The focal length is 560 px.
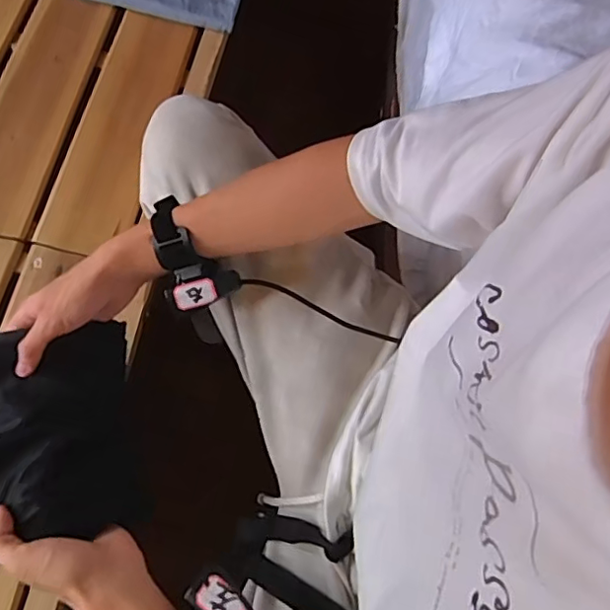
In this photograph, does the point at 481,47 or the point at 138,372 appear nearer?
the point at 138,372

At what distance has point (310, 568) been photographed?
23.02 inches

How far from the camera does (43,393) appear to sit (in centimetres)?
53.1

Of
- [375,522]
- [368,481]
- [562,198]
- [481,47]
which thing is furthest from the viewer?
[481,47]

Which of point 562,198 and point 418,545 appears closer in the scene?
point 562,198

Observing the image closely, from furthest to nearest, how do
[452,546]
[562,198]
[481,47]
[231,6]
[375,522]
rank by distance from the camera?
[231,6] → [481,47] → [375,522] → [452,546] → [562,198]

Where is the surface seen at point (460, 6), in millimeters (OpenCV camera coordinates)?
(243, -468, 840)

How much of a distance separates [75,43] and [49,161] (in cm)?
21.1

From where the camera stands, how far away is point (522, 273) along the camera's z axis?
12.74 inches

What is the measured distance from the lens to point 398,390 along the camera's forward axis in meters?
0.53

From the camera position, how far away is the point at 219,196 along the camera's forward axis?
1.606ft

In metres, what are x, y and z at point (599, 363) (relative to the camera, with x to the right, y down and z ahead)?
(0.113, 0.021, 0.228)

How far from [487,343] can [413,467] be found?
12.7 cm

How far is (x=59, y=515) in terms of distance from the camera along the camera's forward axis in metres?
0.51

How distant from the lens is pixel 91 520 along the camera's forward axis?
525 mm

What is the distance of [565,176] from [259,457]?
43.4cm

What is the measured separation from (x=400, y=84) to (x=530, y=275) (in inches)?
33.13

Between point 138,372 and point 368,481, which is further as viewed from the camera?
point 138,372

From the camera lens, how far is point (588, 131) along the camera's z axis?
0.981 feet

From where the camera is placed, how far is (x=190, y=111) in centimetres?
57.4

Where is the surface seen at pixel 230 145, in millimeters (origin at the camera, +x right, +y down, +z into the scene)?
(-78, -166, 562)

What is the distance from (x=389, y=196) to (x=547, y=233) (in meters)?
0.16

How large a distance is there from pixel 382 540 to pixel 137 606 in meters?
0.20
